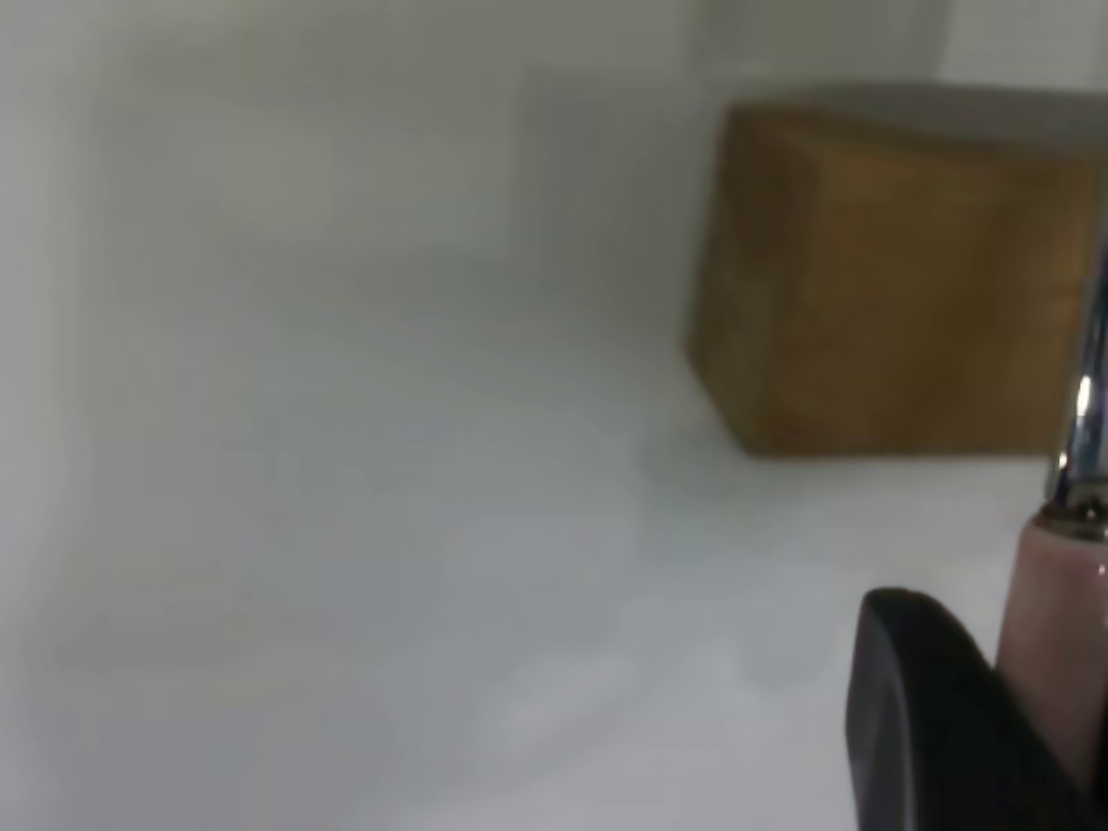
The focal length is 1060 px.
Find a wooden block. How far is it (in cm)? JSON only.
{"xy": [883, 279], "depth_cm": 11.4}
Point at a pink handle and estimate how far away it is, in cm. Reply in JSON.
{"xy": [1060, 643], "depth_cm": 9.7}
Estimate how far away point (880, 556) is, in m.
0.16
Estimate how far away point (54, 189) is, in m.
0.12
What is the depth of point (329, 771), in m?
0.17
